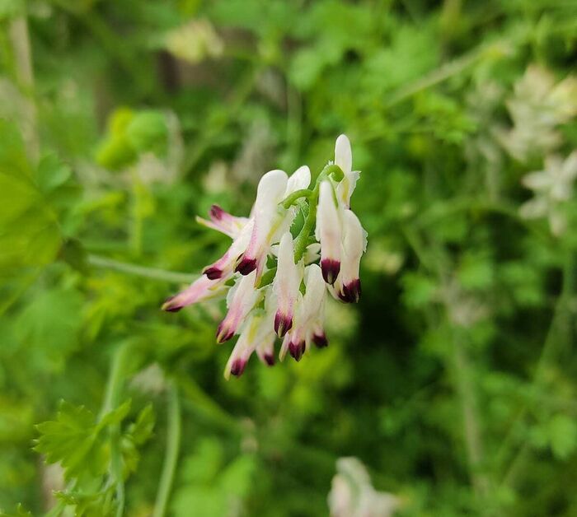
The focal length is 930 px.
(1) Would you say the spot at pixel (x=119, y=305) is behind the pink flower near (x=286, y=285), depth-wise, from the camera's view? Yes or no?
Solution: Yes.
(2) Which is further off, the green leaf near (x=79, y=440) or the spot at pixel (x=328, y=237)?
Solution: The green leaf near (x=79, y=440).
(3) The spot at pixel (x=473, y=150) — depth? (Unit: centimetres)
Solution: 17.2 centimetres.
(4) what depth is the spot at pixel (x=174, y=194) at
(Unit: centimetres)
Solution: 17.6 centimetres.
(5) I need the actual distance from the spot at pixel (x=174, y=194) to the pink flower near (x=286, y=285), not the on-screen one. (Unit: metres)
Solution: 0.078 metres.
